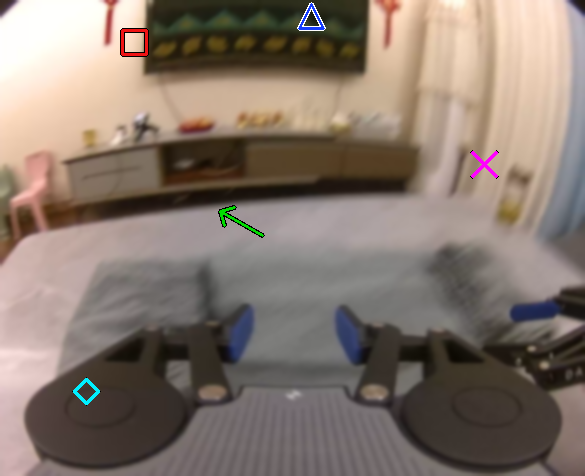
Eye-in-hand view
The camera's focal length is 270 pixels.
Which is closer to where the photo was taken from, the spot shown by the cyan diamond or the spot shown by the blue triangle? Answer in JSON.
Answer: {"estimate": "spot shown by the cyan diamond"}
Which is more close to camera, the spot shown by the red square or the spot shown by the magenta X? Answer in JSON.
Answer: {"estimate": "spot shown by the red square"}
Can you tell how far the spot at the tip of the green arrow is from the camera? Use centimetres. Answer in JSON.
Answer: {"estimate_cm": 54.1}
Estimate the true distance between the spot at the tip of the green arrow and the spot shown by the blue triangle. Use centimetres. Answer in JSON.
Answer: {"estimate_cm": 154.2}
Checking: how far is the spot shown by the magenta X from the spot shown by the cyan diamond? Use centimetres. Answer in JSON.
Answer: {"estimate_cm": 214.7}
